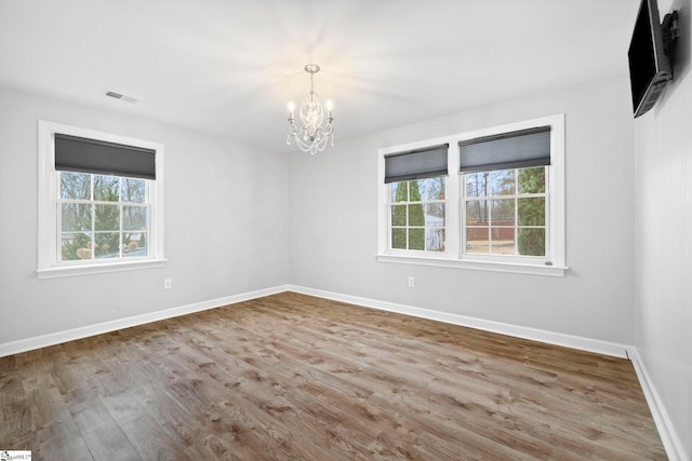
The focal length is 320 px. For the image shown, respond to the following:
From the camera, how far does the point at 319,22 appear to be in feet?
7.10

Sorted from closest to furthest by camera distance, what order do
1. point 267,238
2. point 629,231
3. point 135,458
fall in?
point 135,458 → point 629,231 → point 267,238

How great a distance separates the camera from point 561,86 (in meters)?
3.16

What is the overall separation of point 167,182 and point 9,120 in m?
1.51

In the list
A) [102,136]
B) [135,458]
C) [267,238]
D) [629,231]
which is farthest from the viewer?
[267,238]

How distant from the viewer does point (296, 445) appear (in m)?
1.78

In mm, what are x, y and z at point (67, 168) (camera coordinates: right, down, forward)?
(-2991, -662, 3457)

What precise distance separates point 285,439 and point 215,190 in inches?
150

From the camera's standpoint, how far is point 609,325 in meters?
3.00

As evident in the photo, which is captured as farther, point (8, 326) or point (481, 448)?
point (8, 326)

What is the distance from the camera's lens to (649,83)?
167 cm

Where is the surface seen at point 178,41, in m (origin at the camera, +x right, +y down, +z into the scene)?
(-1.23, -1.40, 2.38)

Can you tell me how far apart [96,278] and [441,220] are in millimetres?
4159

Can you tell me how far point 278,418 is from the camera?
2023 mm

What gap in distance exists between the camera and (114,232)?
392 cm

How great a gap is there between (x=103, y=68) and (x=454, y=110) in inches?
139

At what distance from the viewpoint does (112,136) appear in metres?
3.78

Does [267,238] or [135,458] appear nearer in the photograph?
[135,458]

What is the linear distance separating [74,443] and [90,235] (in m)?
2.67

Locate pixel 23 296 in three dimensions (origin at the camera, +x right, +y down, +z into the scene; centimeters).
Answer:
(-318, 65, 317)

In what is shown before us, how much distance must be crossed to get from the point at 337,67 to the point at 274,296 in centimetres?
383

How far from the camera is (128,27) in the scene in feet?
7.26
